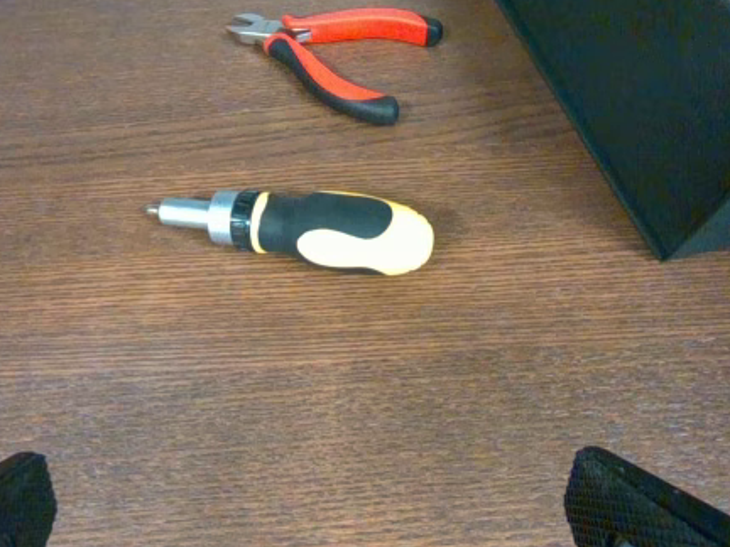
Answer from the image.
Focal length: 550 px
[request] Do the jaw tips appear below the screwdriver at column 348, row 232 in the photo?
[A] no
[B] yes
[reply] B
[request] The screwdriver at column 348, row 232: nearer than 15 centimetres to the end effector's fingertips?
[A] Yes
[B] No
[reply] A
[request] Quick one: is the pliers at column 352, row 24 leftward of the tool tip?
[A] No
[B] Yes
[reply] A
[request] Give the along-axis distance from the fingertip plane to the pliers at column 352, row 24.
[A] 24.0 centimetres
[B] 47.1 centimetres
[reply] A
